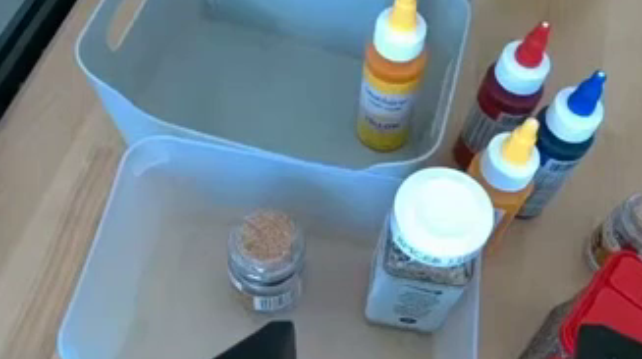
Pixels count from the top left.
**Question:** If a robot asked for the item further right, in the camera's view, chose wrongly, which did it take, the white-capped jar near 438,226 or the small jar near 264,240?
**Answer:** The small jar.

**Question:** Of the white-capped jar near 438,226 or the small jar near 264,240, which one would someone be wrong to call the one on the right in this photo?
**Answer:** The small jar.

